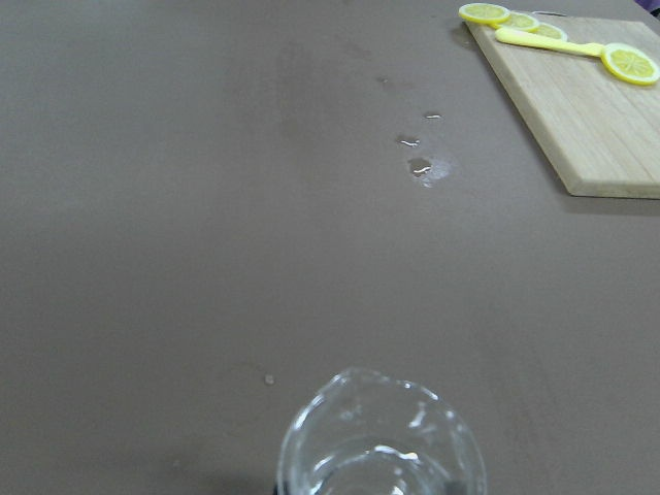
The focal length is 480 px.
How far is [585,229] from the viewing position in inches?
13.70

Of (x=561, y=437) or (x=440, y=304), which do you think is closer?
(x=561, y=437)

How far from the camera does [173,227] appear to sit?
30.4cm

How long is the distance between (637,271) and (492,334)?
13.1cm

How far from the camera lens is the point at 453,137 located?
41.1 cm

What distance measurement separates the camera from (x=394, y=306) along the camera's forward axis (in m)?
0.281

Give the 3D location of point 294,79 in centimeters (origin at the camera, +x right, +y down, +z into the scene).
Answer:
(-3.5, -15.6, 44.7)

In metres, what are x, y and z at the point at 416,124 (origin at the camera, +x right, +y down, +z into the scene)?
(0.074, -0.107, 0.418)

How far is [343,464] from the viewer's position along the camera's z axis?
21.4 cm

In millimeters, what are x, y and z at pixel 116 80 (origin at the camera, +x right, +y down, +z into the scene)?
(-186, -143, 411)

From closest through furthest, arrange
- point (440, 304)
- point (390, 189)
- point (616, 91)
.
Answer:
point (440, 304), point (390, 189), point (616, 91)

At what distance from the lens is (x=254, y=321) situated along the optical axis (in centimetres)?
26.4

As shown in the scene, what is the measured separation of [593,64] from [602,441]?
1.373 feet

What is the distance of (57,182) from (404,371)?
0.844 feet

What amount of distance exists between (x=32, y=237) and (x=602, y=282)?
0.361 metres

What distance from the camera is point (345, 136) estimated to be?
0.394 metres

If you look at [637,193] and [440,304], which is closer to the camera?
[440,304]

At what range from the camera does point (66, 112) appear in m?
0.372

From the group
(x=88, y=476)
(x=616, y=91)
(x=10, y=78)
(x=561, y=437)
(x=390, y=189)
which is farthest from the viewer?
(x=616, y=91)

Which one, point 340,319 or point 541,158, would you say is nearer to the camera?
point 340,319

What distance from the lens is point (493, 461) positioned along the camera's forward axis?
0.226m

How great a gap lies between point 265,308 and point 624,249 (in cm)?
25.8

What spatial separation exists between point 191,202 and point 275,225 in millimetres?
60
